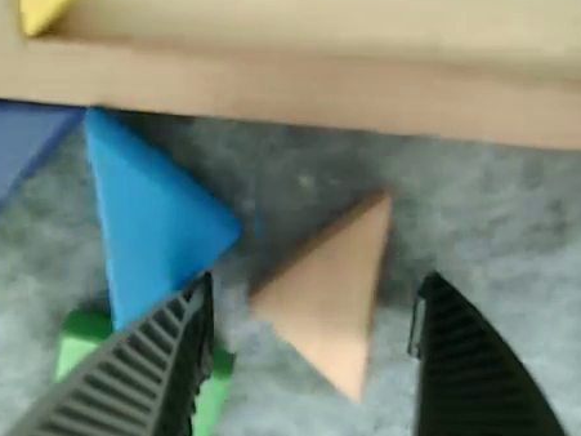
### the camera and the spot at pixel [437, 248] more than 3 inches apart?
yes

### dist the spot at pixel [16, 59] to the spot at pixel [412, 223] in inches? Digits only.
2.9

### What's the depth of the spot at pixel [182, 14] in this frame in inches? Digits only.
3.5

